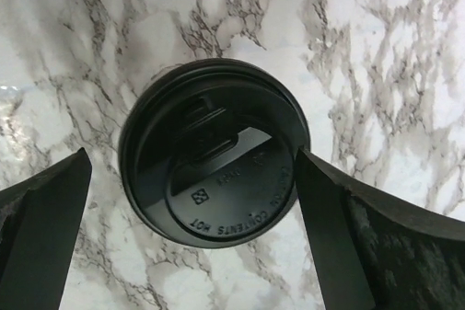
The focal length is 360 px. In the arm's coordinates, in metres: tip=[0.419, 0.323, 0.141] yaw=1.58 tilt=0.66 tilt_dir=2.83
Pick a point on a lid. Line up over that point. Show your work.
Lid: pixel (213, 134)
Going straight down, the gripper lands at: (189, 158)
Offset right in the image ~ 0.010 m
Offset up in the image ~ 0.010 m
Image right, in the arm's axes = (cos(yaw), sin(yaw)) = (cos(1.58), sin(1.58)) = (-0.009, 1.000)
Image up, in the arm's axes = (-sin(yaw), cos(yaw)) = (-1.000, -0.009)
Move = offset right * image right + offset up * image up = 0.010 * (-0.009, 1.000) + 0.010 * (-1.000, -0.009) = (-0.010, 0.010) m
New position = tip + move = (0.419, 0.323) + (-0.010, 0.010) = (0.409, 0.333) m
Length of the move = sqrt((-0.010)**2 + 0.010**2) = 0.014 m
Lined up before moving (within 0.02 m)? 0.014 < 0.02, so yes
